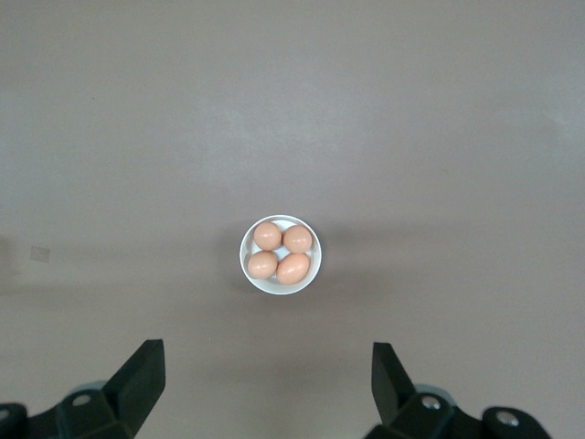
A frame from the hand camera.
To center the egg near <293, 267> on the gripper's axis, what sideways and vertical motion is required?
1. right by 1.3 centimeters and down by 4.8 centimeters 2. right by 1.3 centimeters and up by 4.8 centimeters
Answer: 1. right by 1.3 centimeters and down by 4.8 centimeters
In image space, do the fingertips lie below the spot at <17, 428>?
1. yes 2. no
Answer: 2. no
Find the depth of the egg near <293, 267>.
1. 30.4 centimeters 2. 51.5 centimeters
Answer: 2. 51.5 centimeters
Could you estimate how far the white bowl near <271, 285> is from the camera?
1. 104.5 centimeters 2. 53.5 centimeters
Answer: 2. 53.5 centimeters
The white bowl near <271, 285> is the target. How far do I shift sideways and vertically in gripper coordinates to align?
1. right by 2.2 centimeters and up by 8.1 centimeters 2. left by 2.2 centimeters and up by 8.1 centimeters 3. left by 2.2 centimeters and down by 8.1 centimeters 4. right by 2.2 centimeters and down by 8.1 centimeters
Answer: 3. left by 2.2 centimeters and down by 8.1 centimeters
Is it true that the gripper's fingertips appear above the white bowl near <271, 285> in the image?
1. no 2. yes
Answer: 1. no
